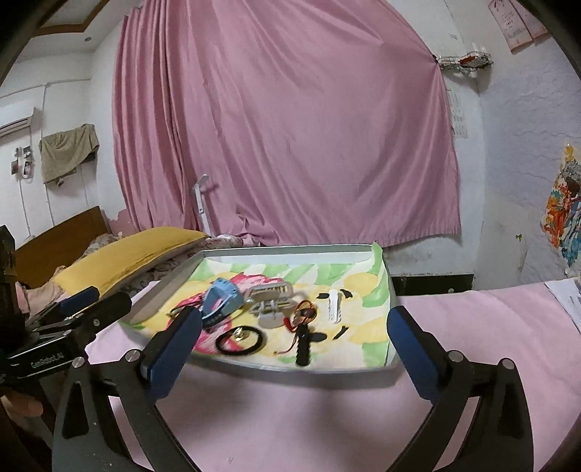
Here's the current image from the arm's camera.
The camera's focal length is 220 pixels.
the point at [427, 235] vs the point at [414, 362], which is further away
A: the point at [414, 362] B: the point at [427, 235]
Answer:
B
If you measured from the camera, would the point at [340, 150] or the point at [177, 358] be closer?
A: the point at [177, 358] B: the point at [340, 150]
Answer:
A
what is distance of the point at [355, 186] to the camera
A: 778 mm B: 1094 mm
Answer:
B
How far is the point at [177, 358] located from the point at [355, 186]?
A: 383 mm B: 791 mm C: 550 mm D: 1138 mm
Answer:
D
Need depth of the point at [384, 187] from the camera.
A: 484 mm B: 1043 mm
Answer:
B
